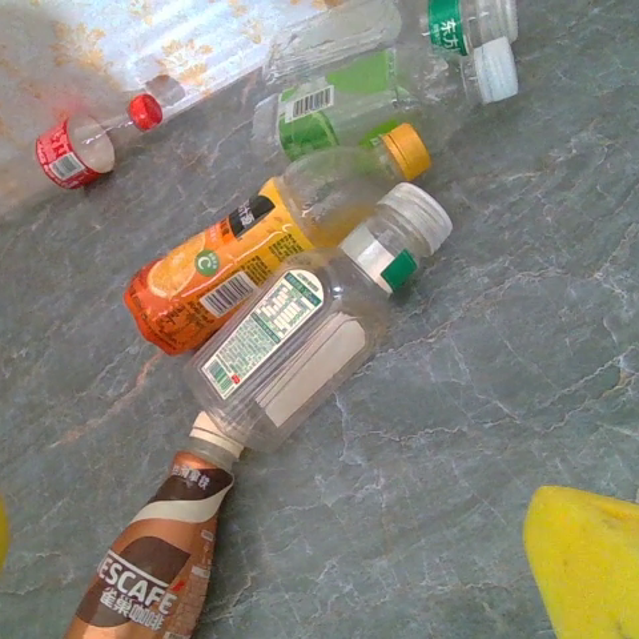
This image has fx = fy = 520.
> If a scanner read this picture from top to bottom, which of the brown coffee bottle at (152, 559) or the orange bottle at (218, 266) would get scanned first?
the orange bottle
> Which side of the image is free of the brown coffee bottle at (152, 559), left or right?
right
